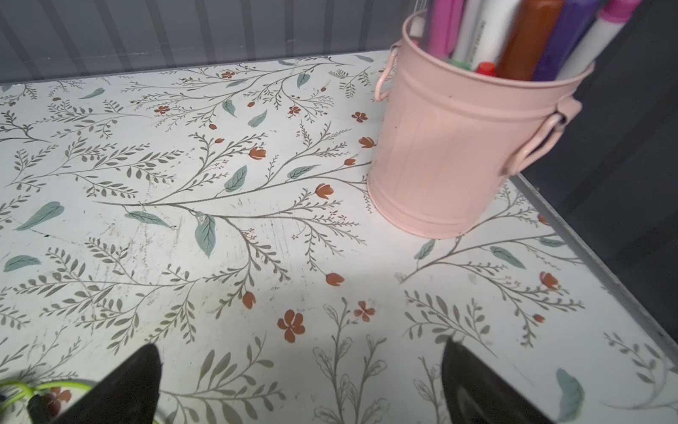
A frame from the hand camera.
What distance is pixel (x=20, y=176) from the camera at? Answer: 206 mm.
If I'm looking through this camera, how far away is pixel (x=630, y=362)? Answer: 187 mm.
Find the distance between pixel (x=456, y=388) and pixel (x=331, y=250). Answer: 119 mm.
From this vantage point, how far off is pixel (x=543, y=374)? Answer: 176 mm.
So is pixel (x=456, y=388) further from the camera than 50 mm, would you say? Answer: Yes.
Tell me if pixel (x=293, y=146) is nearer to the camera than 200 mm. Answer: No.
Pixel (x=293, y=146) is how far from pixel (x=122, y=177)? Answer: 148 mm.
